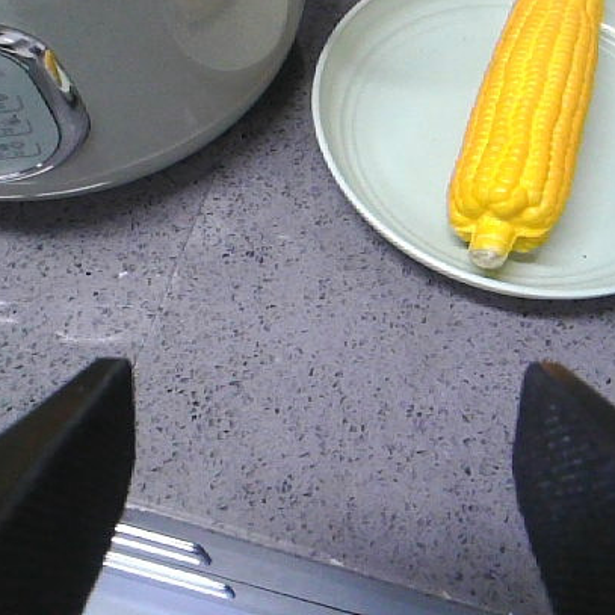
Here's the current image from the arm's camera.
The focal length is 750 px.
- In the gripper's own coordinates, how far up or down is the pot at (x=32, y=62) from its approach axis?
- 3.3cm up
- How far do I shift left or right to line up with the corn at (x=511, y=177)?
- 7.2cm to the right
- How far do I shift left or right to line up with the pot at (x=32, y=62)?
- 9.8cm to the left
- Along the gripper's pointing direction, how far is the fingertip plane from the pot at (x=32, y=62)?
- 15.1cm
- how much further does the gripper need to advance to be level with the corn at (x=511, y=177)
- 18.1cm
